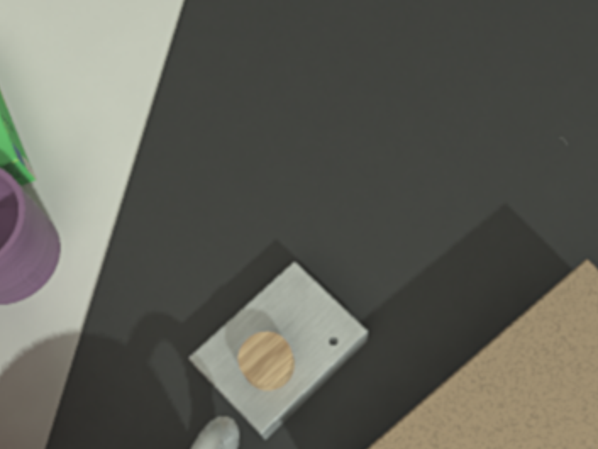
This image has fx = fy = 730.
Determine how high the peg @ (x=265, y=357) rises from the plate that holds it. 0.6 inches
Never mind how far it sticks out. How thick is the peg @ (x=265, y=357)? 1.0 inches
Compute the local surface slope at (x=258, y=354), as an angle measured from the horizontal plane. 0 degrees
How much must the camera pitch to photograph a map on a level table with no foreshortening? 25 degrees
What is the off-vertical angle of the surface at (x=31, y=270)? 1 degree
